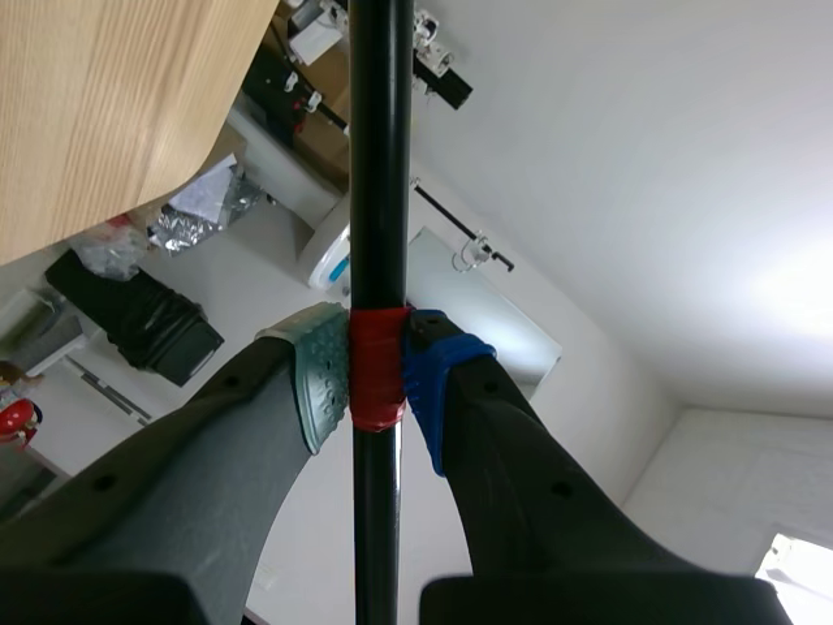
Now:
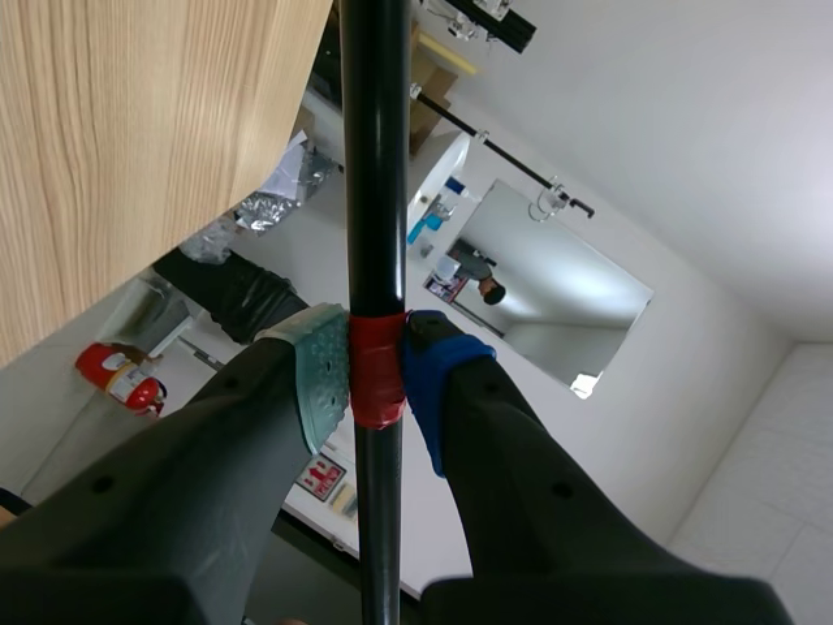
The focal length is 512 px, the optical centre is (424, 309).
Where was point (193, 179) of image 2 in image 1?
[97, 165]
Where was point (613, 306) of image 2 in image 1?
[524, 361]
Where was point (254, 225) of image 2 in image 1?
[169, 244]
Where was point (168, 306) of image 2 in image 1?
[58, 322]
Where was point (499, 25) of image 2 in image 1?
[438, 81]
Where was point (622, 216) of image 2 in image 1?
[539, 275]
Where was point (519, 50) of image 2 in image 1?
[456, 106]
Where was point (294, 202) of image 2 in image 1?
[216, 225]
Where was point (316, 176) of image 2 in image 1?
[242, 202]
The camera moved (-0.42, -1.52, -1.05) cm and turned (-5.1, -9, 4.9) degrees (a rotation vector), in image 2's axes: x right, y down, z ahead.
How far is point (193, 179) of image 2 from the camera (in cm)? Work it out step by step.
Match in image 1: (97, 165)
Lens distortion: small
With the camera's turn undone = (97, 165) rotated by (5.1, 9, -4.9) degrees = (182, 153)
Parallax in y = 153 - 179 = -26 px
Pixels from centre = 153 - 309 = -156 px
Depth = (focal length * move down - pixels from centre * move ahead) / parallax = (512 * (-1.52) - (-156) * (-1.05)) / (-26) = (-778.24 - 163.8) / (-26) = -942.04 / (-26) = 36.2 cm
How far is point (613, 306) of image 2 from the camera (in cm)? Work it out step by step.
Match in image 1: (524, 361)
Lens distortion: small
With the camera's turn undone = (524, 361) rotated by (5.1, 9, -4.9) degrees = (613, 304)
Parallax in y = 304 - 306 = -2 px, too small to triangulate
Depth by eye: about 242.6 cm
